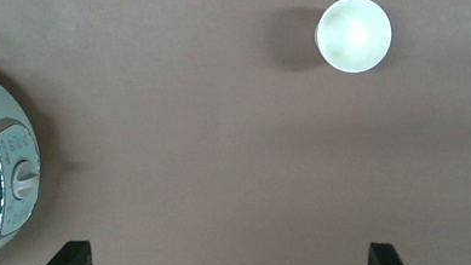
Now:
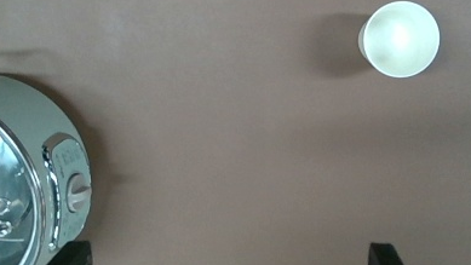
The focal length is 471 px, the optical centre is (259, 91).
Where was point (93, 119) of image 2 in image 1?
[45, 105]
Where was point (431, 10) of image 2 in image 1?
[385, 7]
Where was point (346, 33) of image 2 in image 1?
[303, 27]
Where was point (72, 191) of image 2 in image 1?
[17, 178]
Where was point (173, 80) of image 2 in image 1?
[128, 68]
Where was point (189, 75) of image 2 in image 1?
[144, 64]
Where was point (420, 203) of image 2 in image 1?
[370, 197]
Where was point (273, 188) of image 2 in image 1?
[226, 179]
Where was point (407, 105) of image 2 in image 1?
[360, 101]
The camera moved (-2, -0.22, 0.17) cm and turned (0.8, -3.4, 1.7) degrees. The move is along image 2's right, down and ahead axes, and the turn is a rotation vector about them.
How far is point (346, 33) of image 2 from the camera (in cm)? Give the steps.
Match in image 1: (303, 27)
Lens distortion: small
With the camera's turn undone = (303, 27) rotated by (-0.8, 3.4, -1.7) degrees = (329, 32)
Shift in x = 329 - 346 = -17 px
Pixels from centre = 329 - 259 = 70 px
Depth = (focal length * move right - pixels from centre * move ahead) / shift = (471 * (-2) - 70 * 0.17) / (-17) = (-942 - 11.9) / (-17) = -953.9 / (-17) = 56.1 cm
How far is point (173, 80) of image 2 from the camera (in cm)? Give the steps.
Match in image 1: (128, 68)
Lens distortion: small
With the camera's turn undone = (128, 68) rotated by (-0.8, 3.4, -1.7) degrees = (157, 78)
Shift in x = 157 - 173 = -16 px
Pixels from centre = 157 - 259 = -102 px
Depth = (focal length * move right - pixels from centre * move ahead) / shift = (471 * (-2) - (-102) * 0.17) / (-16) = (-942 - (-17.34)) / (-16) = -924.66 / (-16) = 57.8 cm
